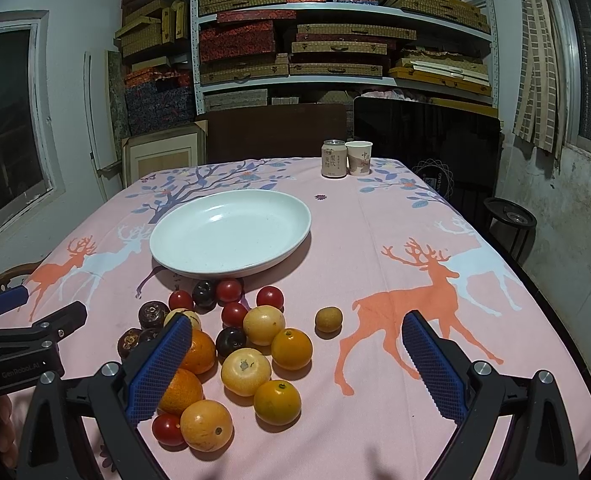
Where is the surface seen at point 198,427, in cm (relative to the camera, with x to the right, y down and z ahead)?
(-6.8, 13.1, 13.8)

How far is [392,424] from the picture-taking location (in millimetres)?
161

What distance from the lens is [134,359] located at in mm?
70

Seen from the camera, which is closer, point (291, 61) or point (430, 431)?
point (430, 431)

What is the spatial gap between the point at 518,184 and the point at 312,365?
1.75 metres

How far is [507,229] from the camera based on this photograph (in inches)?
50.46

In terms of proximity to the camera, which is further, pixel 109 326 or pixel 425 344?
pixel 109 326

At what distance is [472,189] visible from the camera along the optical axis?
140.1cm

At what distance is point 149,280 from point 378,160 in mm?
709

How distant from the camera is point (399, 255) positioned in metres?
0.36

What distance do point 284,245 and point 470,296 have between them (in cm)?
27.1

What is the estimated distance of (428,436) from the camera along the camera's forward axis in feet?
0.47

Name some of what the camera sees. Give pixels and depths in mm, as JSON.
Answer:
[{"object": "bench", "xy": [382, 248], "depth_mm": 377}, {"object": "white plate", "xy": [229, 234], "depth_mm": 423}]

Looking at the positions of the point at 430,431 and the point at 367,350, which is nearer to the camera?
the point at 430,431

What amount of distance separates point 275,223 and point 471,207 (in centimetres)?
159.2

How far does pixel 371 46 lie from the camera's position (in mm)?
1111

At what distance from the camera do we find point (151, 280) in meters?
0.33

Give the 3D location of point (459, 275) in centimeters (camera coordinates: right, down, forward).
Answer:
(22.5, 4.9, 30.7)
